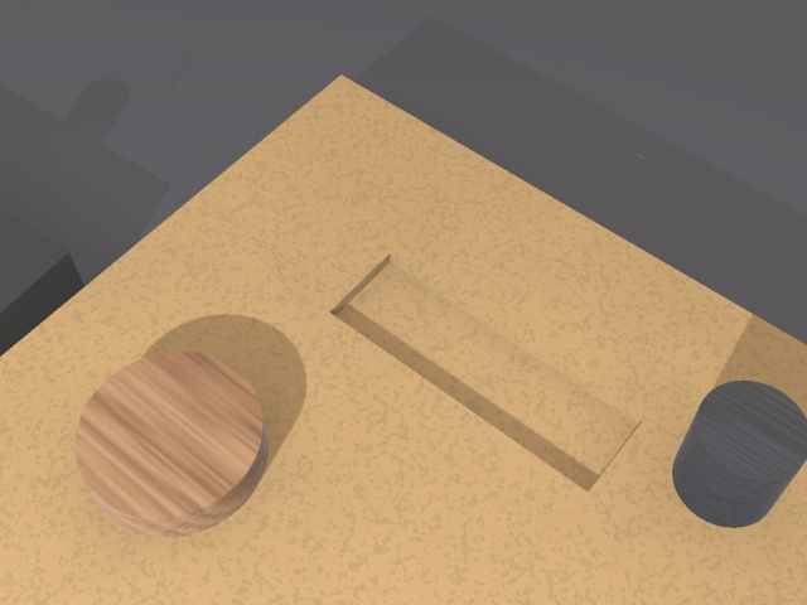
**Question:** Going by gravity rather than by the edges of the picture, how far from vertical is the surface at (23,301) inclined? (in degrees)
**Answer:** 1

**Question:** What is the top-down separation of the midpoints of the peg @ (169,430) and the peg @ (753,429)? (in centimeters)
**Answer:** 13.0

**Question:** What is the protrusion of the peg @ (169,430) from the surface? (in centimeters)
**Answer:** 1.1

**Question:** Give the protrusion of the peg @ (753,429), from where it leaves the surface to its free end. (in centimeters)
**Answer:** 2.5

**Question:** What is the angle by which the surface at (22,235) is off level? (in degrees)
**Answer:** 0

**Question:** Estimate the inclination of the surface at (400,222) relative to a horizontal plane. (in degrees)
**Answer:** 0

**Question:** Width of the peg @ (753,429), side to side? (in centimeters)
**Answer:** 2.4

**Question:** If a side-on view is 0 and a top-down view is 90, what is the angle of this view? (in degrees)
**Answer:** 56

